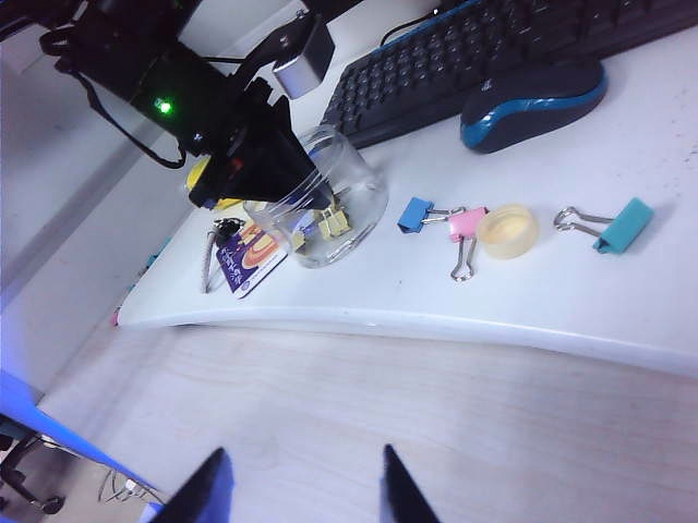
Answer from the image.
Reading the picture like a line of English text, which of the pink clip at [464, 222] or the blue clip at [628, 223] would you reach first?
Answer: the pink clip
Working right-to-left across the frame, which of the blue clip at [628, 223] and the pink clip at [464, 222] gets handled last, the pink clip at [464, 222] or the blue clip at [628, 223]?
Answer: the pink clip
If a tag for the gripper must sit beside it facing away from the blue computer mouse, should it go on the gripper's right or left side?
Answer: left
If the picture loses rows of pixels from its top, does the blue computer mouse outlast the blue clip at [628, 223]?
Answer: no
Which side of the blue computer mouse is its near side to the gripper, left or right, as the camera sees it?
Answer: left
